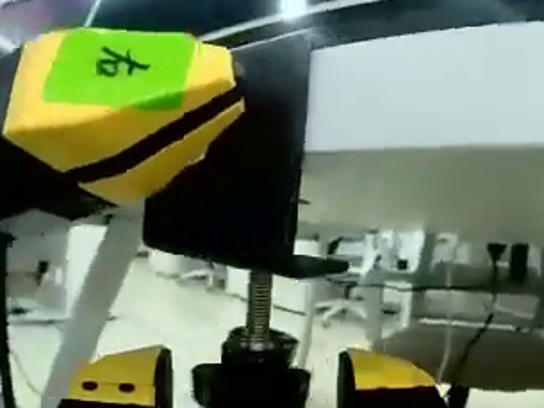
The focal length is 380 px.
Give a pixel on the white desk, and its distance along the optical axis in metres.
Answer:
[527,107], 0.053 metres

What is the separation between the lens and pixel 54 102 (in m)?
0.062

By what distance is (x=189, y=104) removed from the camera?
74 millimetres

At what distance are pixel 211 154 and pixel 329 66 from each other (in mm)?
34

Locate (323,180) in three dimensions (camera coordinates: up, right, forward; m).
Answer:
(0.006, 0.014, 0.102)

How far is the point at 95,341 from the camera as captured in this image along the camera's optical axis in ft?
1.700

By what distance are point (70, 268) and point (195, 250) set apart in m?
2.065

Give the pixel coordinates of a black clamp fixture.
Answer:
[245,187]

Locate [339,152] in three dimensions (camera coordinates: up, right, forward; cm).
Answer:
(1.0, 1.4, 7.5)

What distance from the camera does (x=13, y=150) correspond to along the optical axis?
0.064 metres

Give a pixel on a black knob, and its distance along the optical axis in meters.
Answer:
(252, 383), 0.092 meters

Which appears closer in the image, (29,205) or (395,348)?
(29,205)

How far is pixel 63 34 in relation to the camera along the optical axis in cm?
6.6

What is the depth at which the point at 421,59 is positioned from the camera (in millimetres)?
65

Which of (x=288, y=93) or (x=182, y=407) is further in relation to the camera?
(x=182, y=407)

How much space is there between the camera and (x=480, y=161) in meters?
0.067

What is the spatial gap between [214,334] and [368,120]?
2.313 meters

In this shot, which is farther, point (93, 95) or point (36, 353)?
point (36, 353)

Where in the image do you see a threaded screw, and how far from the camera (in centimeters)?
(255, 300), 9.8 centimeters

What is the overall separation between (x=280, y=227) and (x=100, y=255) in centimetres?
52.7

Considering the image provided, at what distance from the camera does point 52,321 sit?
1.703 m
